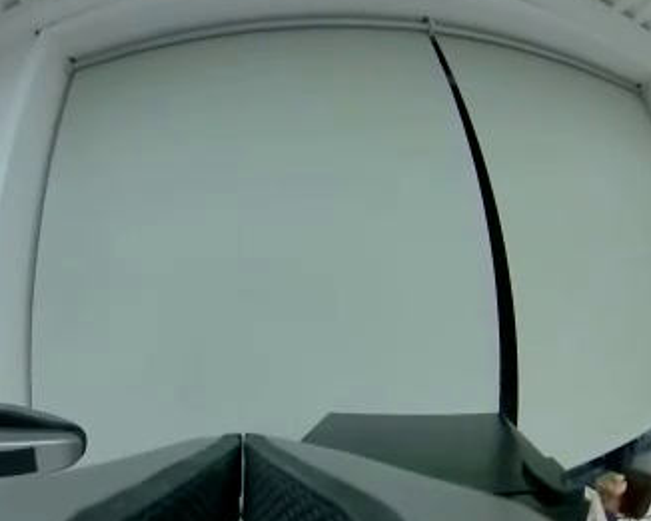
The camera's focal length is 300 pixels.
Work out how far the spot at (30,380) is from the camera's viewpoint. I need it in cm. Roughly 72.2cm.
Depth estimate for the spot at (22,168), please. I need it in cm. Roughly 79.0cm.
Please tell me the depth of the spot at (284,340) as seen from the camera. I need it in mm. It's about 921mm away.
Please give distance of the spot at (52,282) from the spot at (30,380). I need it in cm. I get 39.9cm.
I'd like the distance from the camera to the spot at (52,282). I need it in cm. I'd say 82.5cm.
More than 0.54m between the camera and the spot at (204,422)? yes
